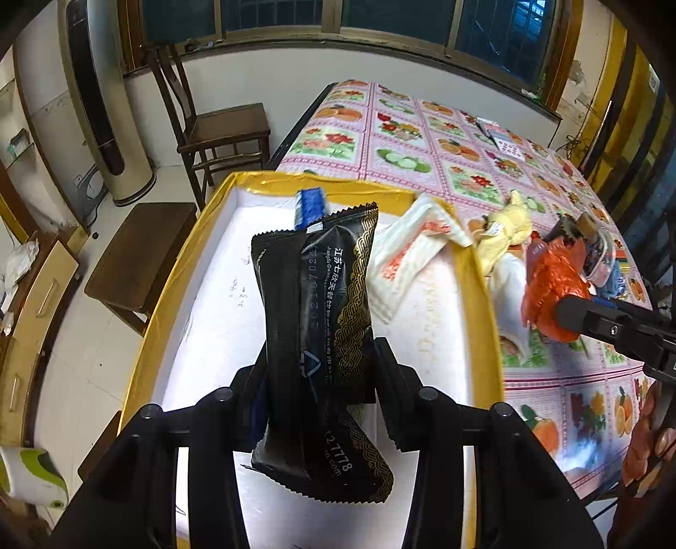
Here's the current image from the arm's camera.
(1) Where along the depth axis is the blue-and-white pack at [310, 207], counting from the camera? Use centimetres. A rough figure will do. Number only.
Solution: 18
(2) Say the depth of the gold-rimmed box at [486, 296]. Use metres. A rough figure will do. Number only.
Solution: 0.17
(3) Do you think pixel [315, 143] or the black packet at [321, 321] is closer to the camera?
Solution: black packet at [321, 321]
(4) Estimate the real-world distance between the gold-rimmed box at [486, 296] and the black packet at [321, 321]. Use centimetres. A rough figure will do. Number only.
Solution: 15
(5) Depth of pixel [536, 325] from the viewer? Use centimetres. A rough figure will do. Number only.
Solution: 13
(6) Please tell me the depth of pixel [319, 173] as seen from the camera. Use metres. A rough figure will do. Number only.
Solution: 0.30
